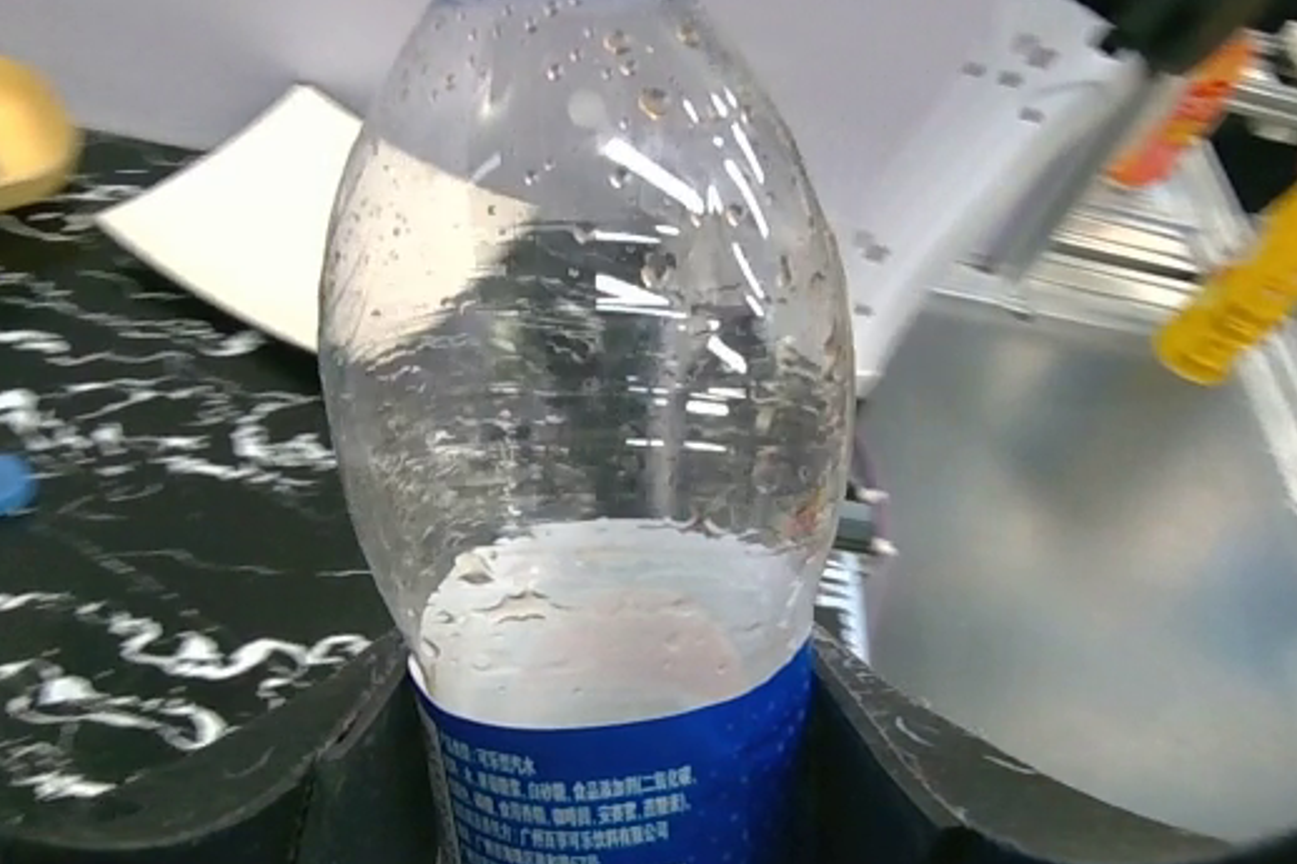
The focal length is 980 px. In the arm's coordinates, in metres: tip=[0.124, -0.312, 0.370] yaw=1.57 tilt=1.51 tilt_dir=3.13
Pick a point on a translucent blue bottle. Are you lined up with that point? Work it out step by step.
Translucent blue bottle: pixel (589, 336)
Spot straight below the gripper: (627, 641)
Error right in the image ≈ -0.016 m
Error up in the image ≈ -0.008 m, after correcting for the viewing angle (in raw pixels, the point is above the landing spot)
Image right, in the arm's axes = (cos(yaw), sin(yaw)) = (cos(1.57), sin(1.57)) = (0.001, 1.000)
Image up, in the arm's axes = (-sin(yaw), cos(yaw)) = (-1.000, 0.001)
Move = error right · image right + error up · image up = -0.016 · (0.001, 1.000) + (-0.008) · (-1.000, 0.001) = (0.008, -0.016) m
Goal = tip + move = (0.124, -0.312) + (0.008, -0.016) = (0.132, -0.328) m
Distance to move = √(0.008² + (-0.016)²) = 0.018 m
Lined up (within 0.02 m)? 0.018 < 0.02, so yes
